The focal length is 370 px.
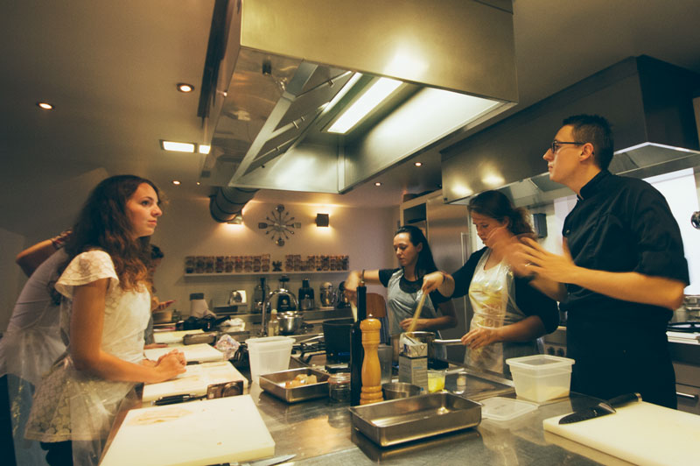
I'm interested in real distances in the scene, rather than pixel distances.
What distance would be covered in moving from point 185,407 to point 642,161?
2.88 metres

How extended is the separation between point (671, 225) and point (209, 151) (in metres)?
1.78

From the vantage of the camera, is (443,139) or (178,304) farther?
(178,304)

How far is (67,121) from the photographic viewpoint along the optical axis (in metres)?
2.83

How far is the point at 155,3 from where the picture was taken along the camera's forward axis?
1.60 metres

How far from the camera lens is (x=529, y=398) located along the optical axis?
114 cm

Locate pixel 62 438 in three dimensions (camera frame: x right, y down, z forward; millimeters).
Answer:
(-977, 697, 1242)

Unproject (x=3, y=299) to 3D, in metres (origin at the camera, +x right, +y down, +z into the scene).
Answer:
(-3.31, 0.63, 3.50)

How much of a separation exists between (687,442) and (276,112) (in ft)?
4.41

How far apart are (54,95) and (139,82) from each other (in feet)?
2.21

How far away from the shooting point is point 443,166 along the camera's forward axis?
11.5 feet

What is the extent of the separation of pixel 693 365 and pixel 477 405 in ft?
6.48

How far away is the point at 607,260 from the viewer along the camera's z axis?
1.34 meters

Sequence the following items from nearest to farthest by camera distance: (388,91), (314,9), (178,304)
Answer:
1. (314,9)
2. (388,91)
3. (178,304)

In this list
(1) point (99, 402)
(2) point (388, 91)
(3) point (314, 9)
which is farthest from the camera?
(2) point (388, 91)

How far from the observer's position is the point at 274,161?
2.21 meters

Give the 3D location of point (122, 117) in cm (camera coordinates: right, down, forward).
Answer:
(-172, -87, 276)

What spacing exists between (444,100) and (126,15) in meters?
1.50

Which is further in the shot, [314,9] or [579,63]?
[579,63]

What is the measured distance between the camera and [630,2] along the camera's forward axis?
166 cm

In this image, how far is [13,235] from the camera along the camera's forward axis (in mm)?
3623

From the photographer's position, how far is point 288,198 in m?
5.84
